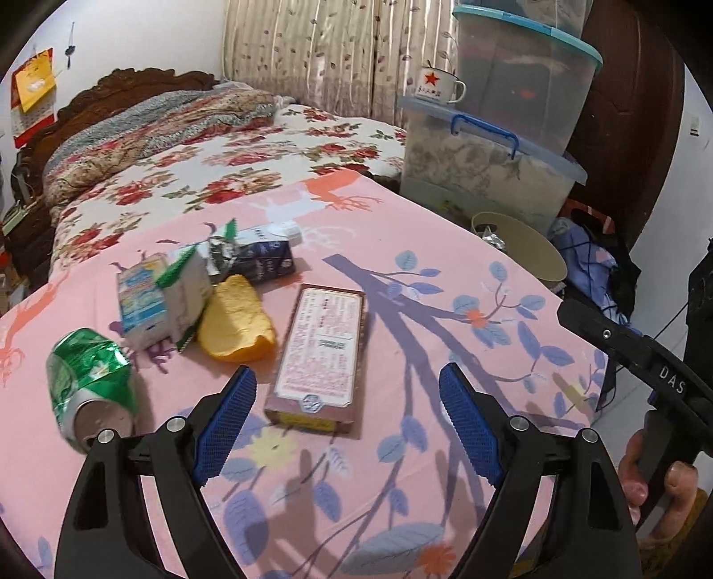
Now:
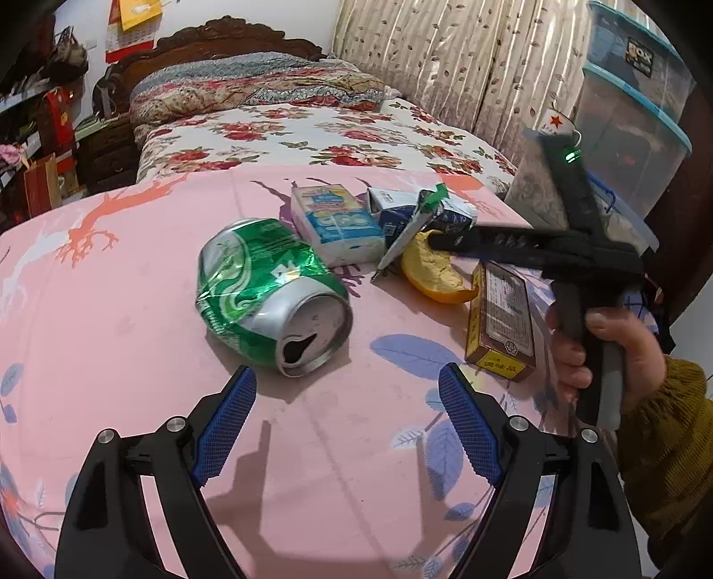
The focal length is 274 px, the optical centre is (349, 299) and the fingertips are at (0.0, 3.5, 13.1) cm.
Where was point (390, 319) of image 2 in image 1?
[190, 390]
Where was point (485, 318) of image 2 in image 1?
[278, 372]
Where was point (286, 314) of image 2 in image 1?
[71, 423]
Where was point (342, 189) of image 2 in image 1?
[157, 259]
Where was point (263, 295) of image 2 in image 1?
[67, 406]
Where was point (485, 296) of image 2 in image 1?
[286, 341]
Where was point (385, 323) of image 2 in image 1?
[184, 396]
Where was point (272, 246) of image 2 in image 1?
[81, 356]
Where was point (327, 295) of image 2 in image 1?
[92, 402]
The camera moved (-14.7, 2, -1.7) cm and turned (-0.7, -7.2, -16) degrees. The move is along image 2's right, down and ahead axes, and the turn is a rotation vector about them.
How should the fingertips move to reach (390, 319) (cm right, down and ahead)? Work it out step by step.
In image 1: (190, 390)
Lens distortion: too large to triangulate
Depth by eye ~ 21.3 cm
Right of the camera = (x - centre x) * depth / focal length = (390 - 349) * 21.3 / 274 = 3.2 cm
Down from the camera = (y - centre y) * depth / focal length = (319 - 299) * 21.3 / 274 = 1.6 cm
Offset = (right, down, depth) - fingertips = (3.2, 1.6, 21.3) - (0.0, 3.5, 13.1) = (3.2, -1.9, 8.2) cm
Between the fingers? no
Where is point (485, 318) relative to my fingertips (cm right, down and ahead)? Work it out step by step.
In image 1: (278, 372)
Lens distortion: too large to triangulate
Depth by eye ~ 20.0 cm
Right of the camera ~ 10.9 cm
Down from the camera ~ 1.5 cm
Offset = (right, down, depth) - fingertips = (10.9, 1.5, 20.0) - (0.0, 3.5, 13.1) = (10.9, -2.0, 6.9) cm
Between the fingers? no
